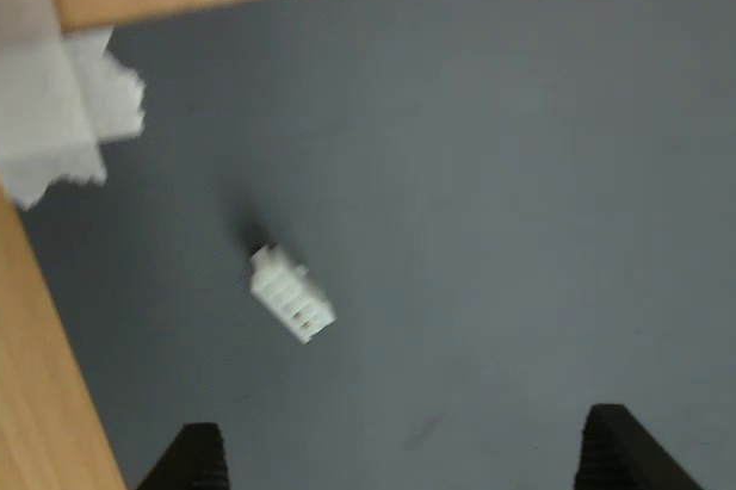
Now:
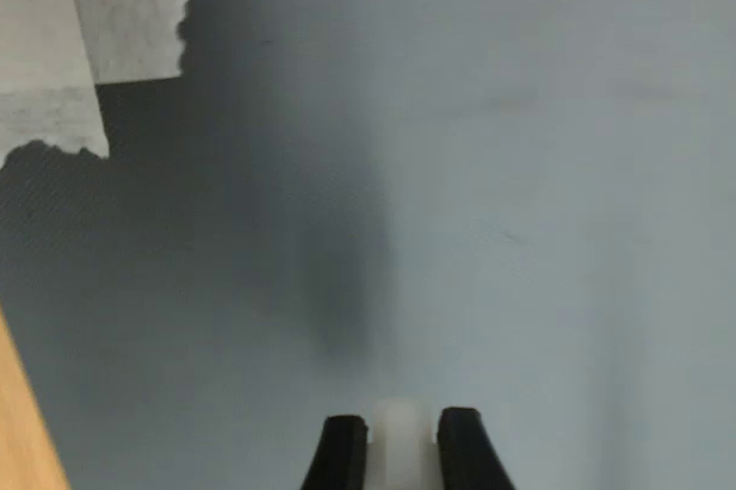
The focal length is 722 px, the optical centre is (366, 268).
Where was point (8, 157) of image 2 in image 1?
[48, 187]
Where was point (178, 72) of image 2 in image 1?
[142, 127]
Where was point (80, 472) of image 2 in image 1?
[100, 393]
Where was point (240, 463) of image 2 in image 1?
[204, 376]
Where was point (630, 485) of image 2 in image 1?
[462, 369]
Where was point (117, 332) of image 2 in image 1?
[118, 291]
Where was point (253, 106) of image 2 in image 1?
[187, 143]
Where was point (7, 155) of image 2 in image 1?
[48, 185]
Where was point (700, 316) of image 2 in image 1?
[477, 247]
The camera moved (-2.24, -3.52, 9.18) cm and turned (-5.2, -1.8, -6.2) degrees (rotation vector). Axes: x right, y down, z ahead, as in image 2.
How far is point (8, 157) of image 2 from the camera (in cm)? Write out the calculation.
Same point in image 1: (48, 187)
Lens distortion: small
Without the rotation = (48, 187) rotated by (5.2, 1.8, 6.2) degrees = (84, 88)
Parallax in x = 84 - 8 = 76 px
Pixels from centre = 84 - 366 = -282 px
Depth = (focal length * move right - pixels from centre * move ahead) / parallax = (722 * (-2.24) - (-282) * 9.18) / 76 = (-1617.28 - (-2588.76)) / 76 = 971.48 / 76 = 12.8 cm
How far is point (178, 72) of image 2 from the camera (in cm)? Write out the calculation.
Same point in image 1: (142, 127)
Lens distortion: small
Without the rotation = (142, 127) rotated by (5.2, 1.8, 6.2) degrees = (182, 37)
Parallax in y = 37 - 72 = -35 px
Pixels from centre = 37 - 268 = -231 px
Depth = (focal length * move down - pixels from centre * move ahead) / parallax = (722 * (-3.52) - (-231) * 9.18) / (-35) = (-2541.44 - (-2120.58)) / (-35) = -420.86 / (-35) = 12.0 cm
